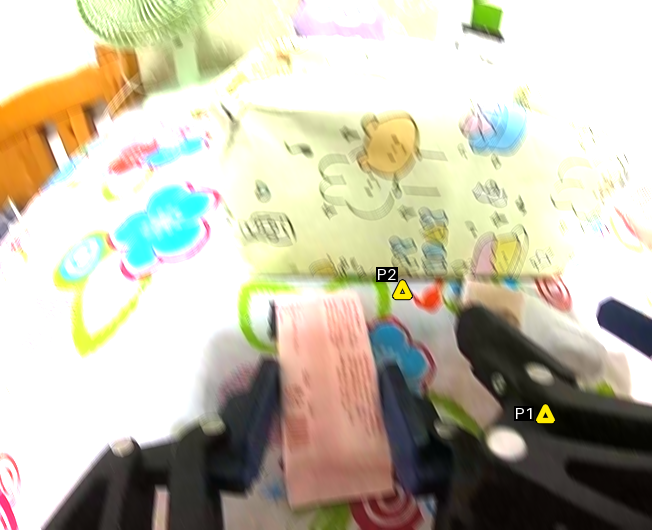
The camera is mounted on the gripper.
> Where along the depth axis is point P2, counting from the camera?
Approximately 156 millimeters.
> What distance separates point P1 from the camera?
Looks like 50 millimeters.
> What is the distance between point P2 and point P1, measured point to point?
Roughly 107 millimeters.
